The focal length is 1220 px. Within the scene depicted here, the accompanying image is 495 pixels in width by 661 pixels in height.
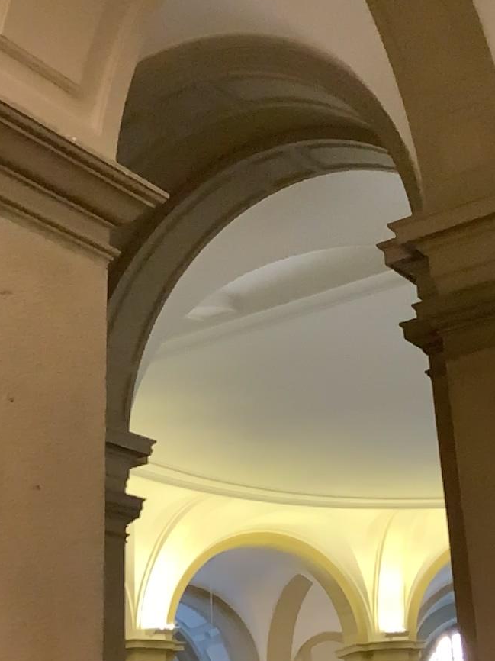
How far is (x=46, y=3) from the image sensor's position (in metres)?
2.85

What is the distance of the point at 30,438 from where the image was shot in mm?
2570

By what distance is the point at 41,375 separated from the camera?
2644 mm

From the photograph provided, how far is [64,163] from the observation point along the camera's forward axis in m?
2.83

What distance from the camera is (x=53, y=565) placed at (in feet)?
8.26
